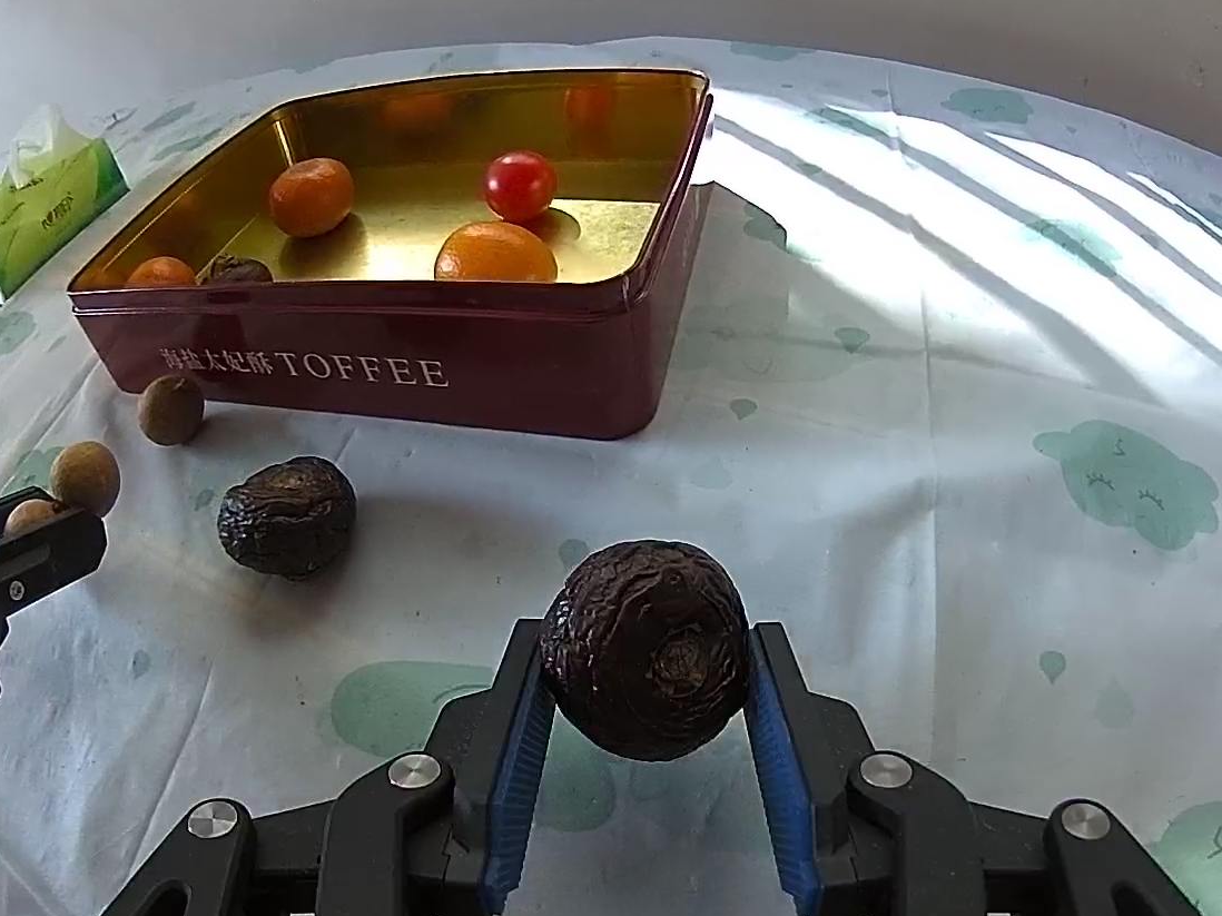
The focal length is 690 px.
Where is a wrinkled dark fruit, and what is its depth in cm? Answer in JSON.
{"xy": [642, 632], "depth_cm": 10.5}
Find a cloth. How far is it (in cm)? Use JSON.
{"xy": [1082, 451], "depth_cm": 18.1}
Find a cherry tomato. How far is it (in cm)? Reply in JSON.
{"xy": [519, 180], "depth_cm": 25.8}
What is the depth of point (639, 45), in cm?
43.6
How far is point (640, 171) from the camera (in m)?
0.301
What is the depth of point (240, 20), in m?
0.612
